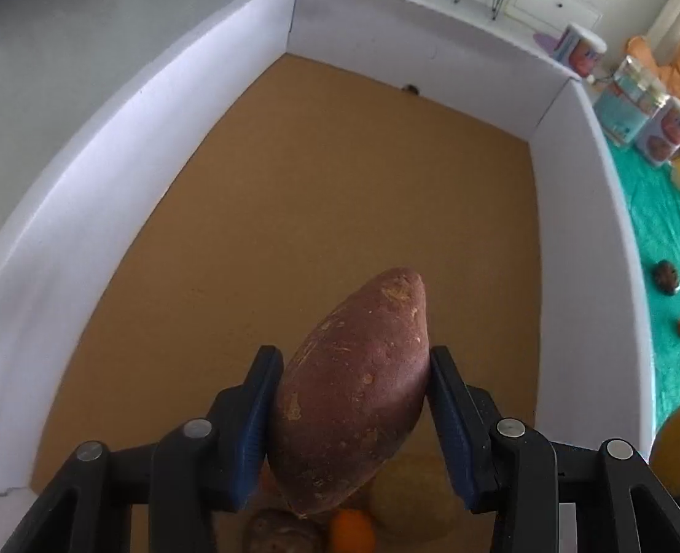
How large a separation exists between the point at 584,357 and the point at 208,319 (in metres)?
0.23

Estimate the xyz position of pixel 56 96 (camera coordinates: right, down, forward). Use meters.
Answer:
(-1.056, -0.643, 0.987)

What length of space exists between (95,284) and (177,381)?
77 millimetres

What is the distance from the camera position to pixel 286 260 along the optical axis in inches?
9.51

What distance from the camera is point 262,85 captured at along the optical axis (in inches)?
12.54

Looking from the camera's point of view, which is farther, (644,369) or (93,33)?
(93,33)

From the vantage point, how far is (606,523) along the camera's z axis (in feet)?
0.16

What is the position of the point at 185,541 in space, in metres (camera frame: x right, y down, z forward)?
(-0.027, 0.047, 0.051)

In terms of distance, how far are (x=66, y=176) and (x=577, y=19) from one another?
3059 mm

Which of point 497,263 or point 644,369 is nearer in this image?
point 644,369

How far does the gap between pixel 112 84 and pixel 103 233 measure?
4.206 ft

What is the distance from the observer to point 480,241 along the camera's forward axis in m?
0.28

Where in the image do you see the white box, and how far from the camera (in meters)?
(50, 245), 0.139 meters

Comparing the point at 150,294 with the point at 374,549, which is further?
the point at 150,294

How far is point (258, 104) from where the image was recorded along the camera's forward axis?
304 mm

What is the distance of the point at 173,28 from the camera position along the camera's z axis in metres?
1.27

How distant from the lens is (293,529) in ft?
0.49

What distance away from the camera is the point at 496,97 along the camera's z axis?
0.33 meters
